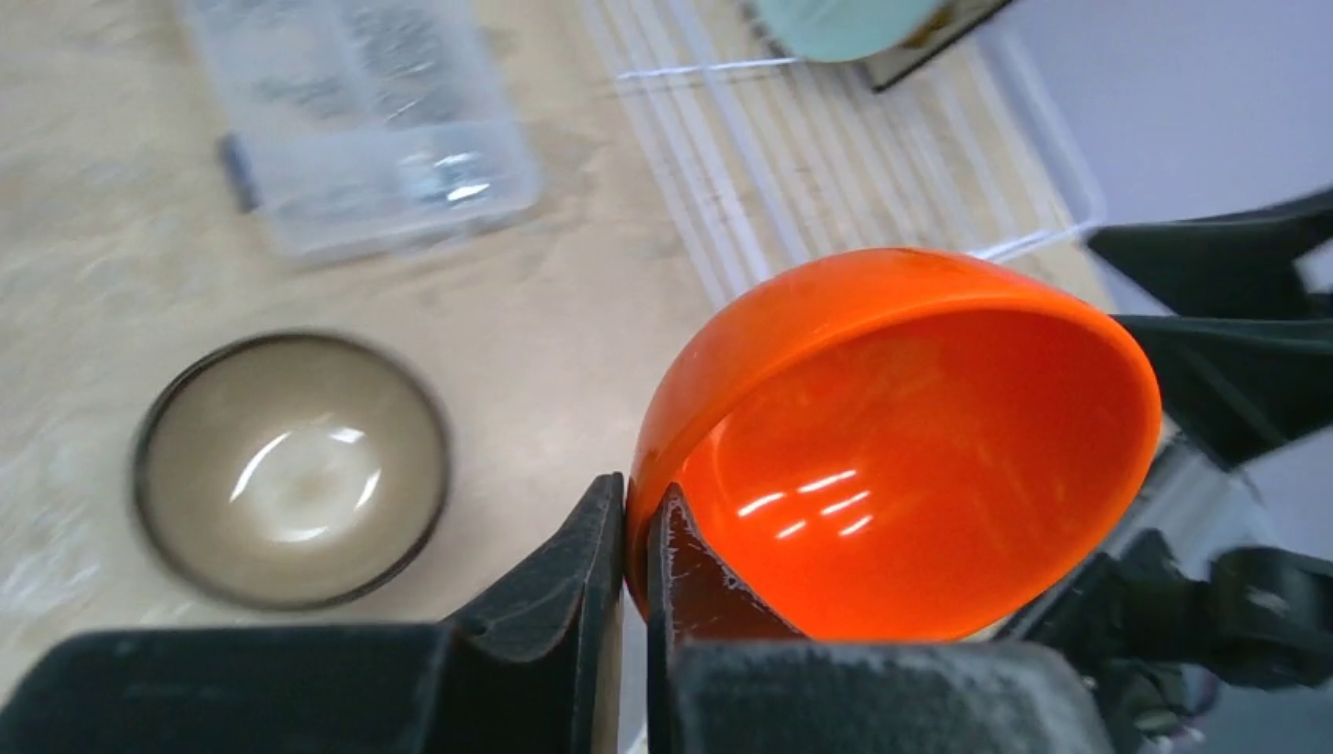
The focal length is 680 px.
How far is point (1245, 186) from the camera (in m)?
0.626
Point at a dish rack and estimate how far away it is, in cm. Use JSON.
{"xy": [811, 168], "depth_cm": 53.4}
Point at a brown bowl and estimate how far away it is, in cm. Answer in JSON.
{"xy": [293, 440], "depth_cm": 31.3}
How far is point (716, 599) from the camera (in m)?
0.082
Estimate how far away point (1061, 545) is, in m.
0.158
